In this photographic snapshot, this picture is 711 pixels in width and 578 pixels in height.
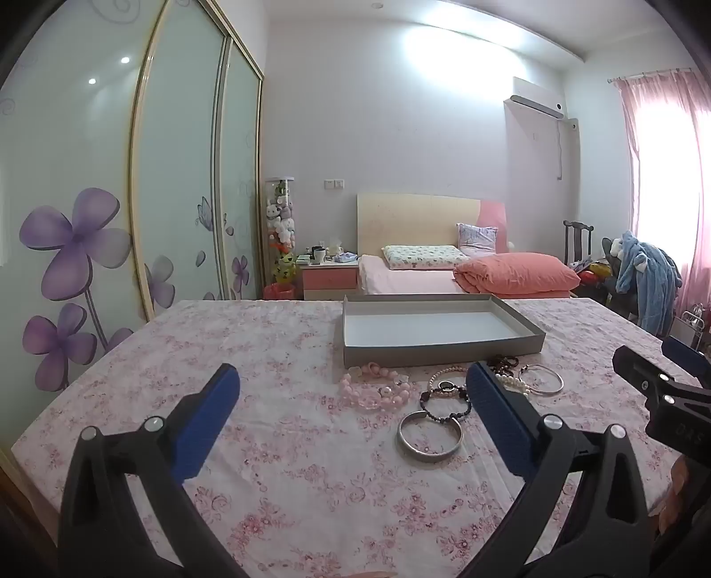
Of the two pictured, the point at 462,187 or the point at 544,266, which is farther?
the point at 462,187

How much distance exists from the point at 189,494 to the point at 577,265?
9.699ft

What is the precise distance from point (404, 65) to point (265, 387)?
2931mm

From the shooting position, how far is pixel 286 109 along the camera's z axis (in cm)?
208.9

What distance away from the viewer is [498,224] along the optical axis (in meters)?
2.42

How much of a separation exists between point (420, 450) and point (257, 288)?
232.3 centimetres

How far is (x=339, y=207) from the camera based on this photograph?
7.875 feet

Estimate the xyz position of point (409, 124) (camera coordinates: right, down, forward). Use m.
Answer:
(0.515, -1.547, 2.187)

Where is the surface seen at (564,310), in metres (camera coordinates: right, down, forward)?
(0.530, 0.051, 0.540)

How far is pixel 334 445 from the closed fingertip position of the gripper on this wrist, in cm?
15.8

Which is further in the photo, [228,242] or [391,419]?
[228,242]

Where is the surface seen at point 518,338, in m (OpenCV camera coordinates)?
(0.251, 0.074, 0.360)

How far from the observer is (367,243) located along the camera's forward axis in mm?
2430

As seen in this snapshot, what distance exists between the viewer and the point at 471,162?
2308 mm

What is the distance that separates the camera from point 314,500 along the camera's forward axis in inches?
6.79

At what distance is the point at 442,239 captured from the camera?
244.6 cm

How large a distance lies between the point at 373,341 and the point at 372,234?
2.06 m

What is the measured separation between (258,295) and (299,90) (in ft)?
6.55

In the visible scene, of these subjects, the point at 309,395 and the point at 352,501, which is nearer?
the point at 352,501

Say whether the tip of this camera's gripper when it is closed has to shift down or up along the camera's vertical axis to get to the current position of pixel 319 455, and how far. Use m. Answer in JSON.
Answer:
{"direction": "down", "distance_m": 0.121}

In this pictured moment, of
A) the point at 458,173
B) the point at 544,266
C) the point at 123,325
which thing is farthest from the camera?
the point at 458,173

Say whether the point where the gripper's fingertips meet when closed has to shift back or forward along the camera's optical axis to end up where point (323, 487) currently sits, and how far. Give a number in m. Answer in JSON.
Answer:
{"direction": "forward", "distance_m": 0.056}

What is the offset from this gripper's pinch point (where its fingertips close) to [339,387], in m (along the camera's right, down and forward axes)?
(-0.019, 0.087, 0.197)

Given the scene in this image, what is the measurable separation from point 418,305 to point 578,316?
42.0cm

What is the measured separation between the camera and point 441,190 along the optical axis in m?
2.38

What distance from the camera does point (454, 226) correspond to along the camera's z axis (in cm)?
241.8

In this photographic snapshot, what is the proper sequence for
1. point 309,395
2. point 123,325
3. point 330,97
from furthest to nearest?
point 330,97
point 123,325
point 309,395
